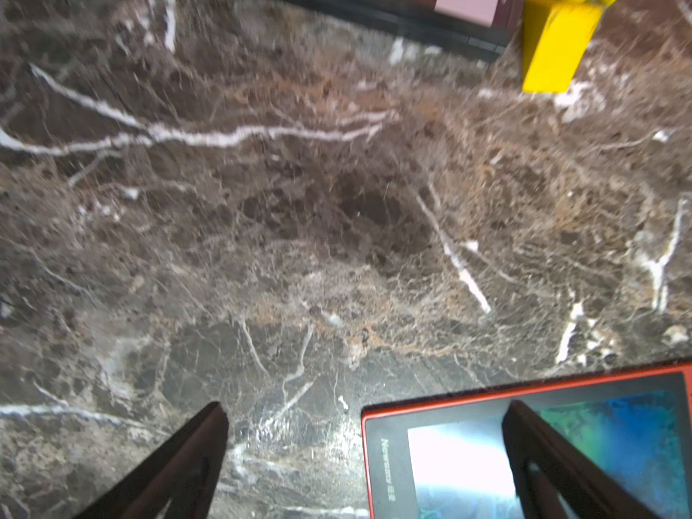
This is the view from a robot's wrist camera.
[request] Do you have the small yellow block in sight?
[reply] yes
